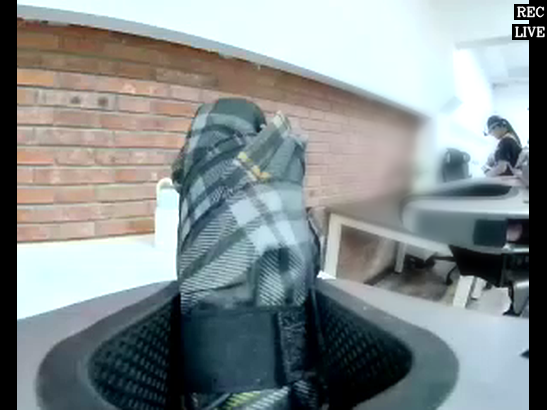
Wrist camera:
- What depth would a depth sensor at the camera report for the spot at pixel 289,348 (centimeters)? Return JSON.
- {"result_cm": 9.2}
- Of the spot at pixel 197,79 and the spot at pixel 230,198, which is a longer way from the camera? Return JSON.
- {"result": "spot at pixel 197,79"}
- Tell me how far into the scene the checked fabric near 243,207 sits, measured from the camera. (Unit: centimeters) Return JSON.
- {"result_cm": 9.6}
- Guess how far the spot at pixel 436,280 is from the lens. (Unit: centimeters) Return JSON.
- {"result_cm": 231.3}
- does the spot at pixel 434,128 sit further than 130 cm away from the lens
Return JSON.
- {"result": true}
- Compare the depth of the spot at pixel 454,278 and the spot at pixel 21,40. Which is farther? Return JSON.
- {"result": "spot at pixel 454,278"}
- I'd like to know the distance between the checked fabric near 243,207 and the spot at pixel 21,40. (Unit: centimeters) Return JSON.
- {"result_cm": 100.6}
